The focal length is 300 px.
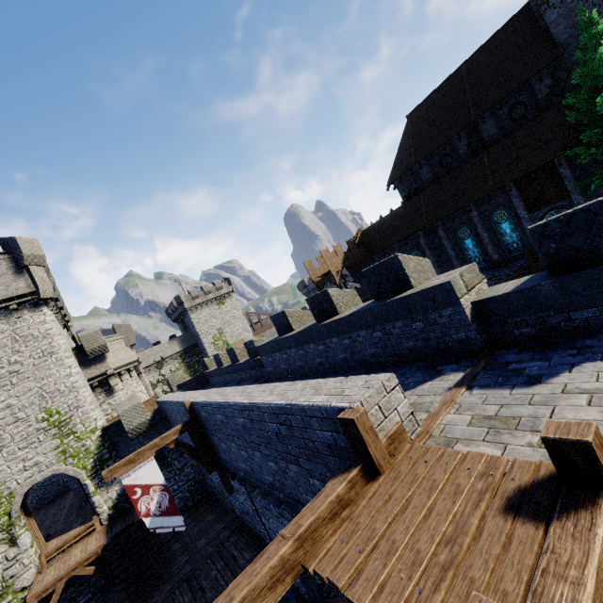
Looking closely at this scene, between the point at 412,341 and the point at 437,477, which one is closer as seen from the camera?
the point at 437,477

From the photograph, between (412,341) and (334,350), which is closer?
(412,341)

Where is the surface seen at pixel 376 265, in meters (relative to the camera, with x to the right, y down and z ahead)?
(2.04, -0.99, 8.21)

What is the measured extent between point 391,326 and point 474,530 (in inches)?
212

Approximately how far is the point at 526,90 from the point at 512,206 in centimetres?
840

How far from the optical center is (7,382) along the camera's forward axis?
16953 mm

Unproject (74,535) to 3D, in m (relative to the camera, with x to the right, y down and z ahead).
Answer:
(-12.57, 12.98, 16.72)

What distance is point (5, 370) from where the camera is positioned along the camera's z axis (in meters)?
17.0

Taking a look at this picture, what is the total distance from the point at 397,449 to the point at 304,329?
691 centimetres

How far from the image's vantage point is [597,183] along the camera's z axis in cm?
1579

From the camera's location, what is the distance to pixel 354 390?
15.2 ft

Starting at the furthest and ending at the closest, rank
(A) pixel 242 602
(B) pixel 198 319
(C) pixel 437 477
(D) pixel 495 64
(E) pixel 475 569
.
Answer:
(B) pixel 198 319
(D) pixel 495 64
(C) pixel 437 477
(A) pixel 242 602
(E) pixel 475 569

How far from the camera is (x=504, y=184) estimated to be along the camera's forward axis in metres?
22.3

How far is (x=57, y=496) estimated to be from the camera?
29.7 meters

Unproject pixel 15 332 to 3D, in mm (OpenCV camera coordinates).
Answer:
(-16775, 1796, 17688)

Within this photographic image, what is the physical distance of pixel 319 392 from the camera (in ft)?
17.5

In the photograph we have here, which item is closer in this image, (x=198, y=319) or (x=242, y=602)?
(x=242, y=602)

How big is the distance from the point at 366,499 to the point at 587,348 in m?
4.25

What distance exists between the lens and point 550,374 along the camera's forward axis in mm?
4523

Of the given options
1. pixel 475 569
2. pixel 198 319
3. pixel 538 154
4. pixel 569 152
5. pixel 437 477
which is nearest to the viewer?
pixel 475 569

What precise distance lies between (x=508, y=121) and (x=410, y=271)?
81.1ft

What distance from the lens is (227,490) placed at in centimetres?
1184

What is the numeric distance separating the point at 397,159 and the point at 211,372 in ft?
91.8
